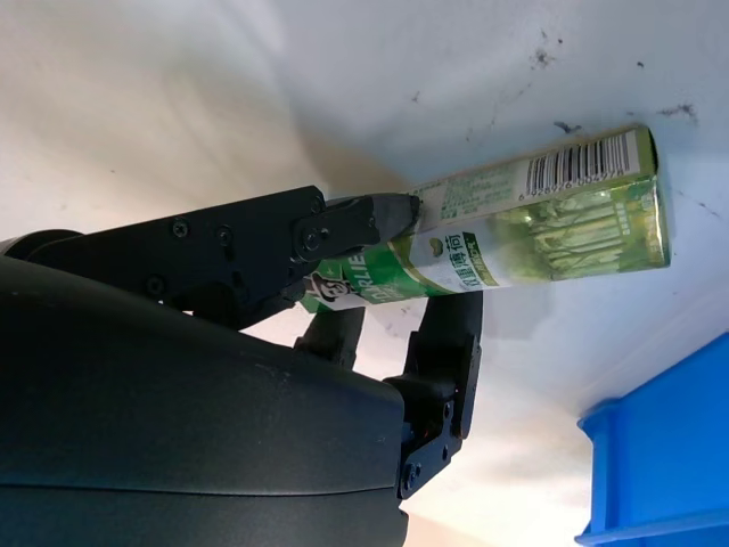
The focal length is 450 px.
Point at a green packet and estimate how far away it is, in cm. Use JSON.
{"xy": [571, 211], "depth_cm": 12.0}
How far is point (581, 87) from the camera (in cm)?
12.9
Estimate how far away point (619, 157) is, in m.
0.119
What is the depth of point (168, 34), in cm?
15.4
